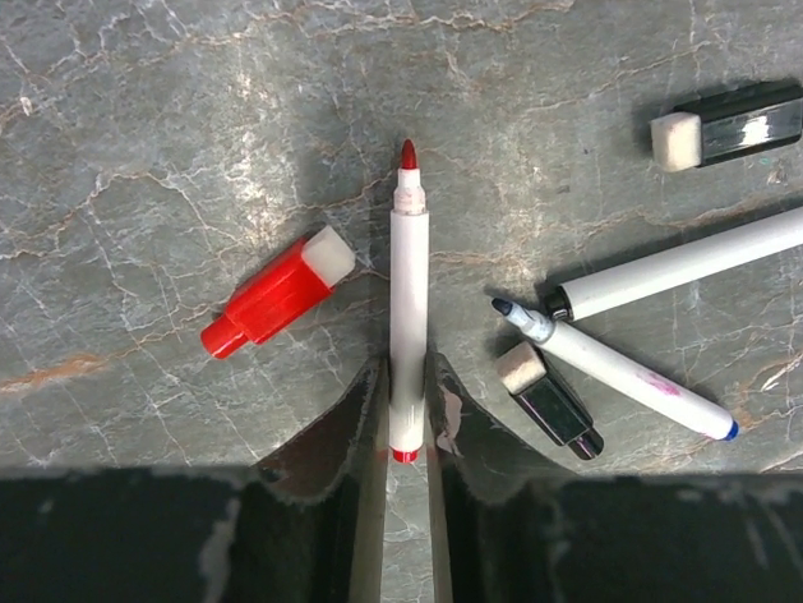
[request] Which of these two is farther away from the gripper's fingertips: the red cap at pixel <406, 456> or the red-tipped pen at pixel <410, 162>?
[reply] red-tipped pen
[request] Is the white pen at pixel <557, 337> more than 1.7 cm distant from the gripper fingertips along a straight line? True or false?
[reply] True.
